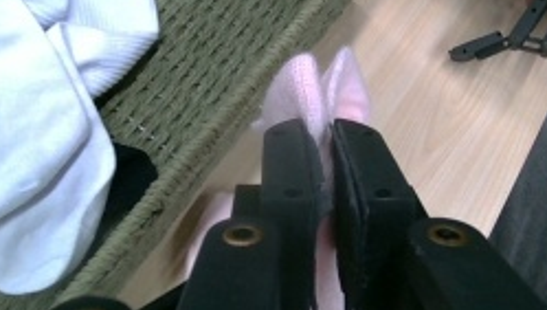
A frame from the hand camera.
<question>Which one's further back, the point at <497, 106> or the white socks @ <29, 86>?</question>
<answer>The point at <497, 106>.</answer>
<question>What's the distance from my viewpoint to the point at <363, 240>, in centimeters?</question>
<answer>8.0 centimeters.</answer>
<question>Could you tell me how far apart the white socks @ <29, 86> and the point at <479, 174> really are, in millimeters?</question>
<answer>310 millimeters.</answer>
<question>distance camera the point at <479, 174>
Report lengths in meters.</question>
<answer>0.359 meters.</answer>
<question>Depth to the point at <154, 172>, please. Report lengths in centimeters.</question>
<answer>28.5 centimeters.</answer>
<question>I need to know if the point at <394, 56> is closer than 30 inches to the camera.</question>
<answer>Yes.</answer>
